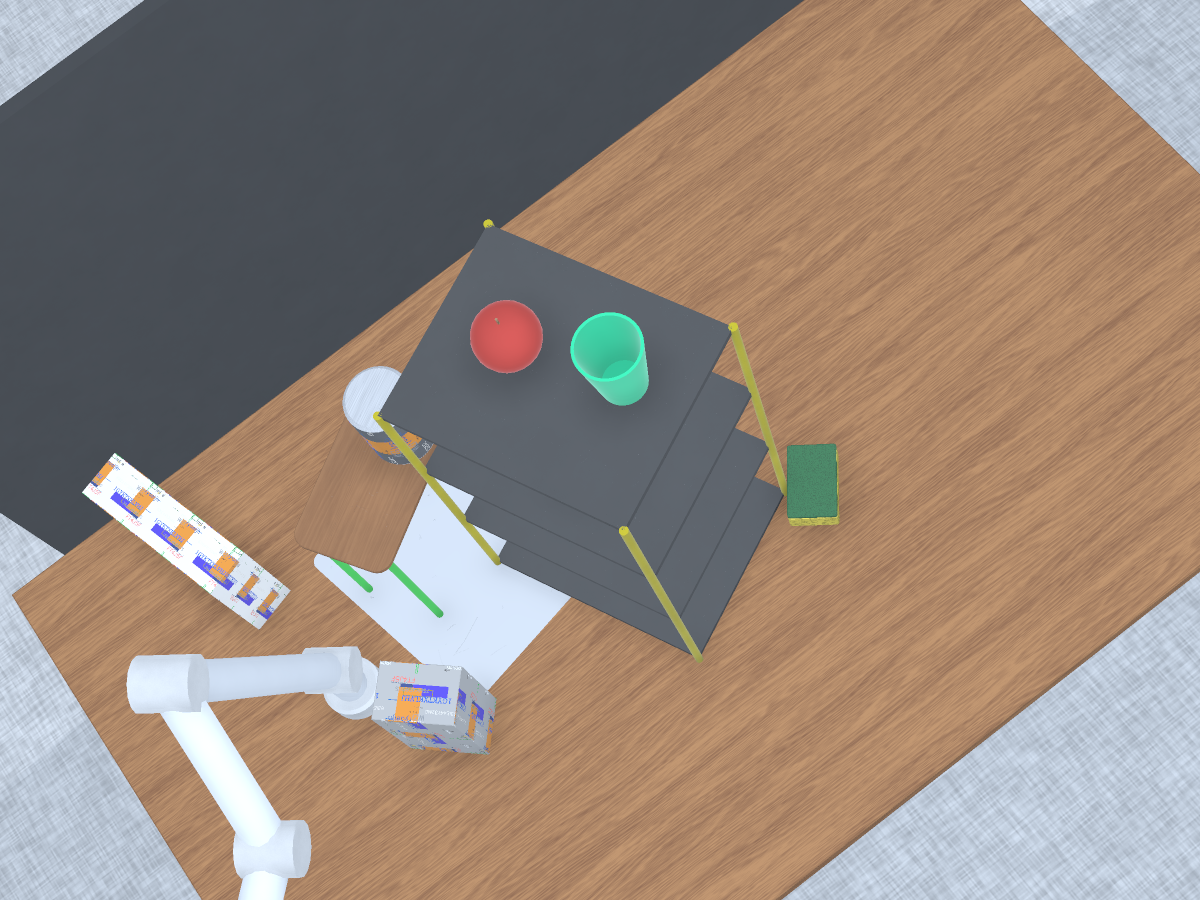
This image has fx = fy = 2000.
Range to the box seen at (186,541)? 227cm
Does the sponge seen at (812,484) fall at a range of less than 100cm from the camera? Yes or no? no
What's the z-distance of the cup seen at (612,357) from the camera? 187cm
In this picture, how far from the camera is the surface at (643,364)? 180cm
